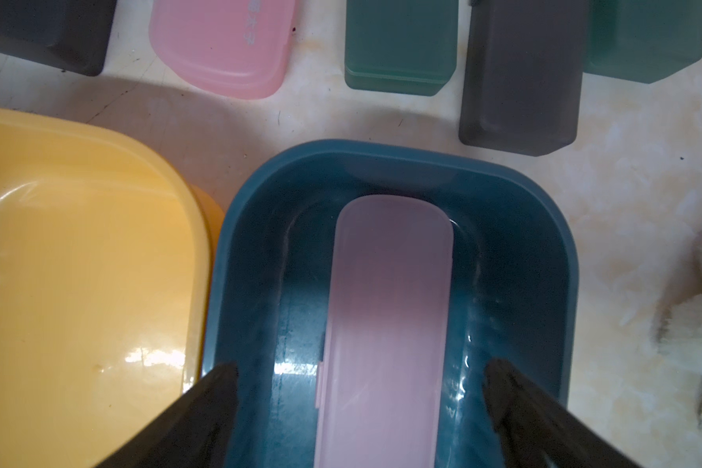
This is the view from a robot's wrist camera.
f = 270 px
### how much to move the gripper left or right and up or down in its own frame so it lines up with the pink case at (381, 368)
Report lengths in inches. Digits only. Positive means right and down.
[+0.4, +2.2]

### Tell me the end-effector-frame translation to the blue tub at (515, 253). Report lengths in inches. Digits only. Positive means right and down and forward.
[+3.6, -0.2, +3.1]

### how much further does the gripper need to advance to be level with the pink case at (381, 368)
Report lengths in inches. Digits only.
2.0

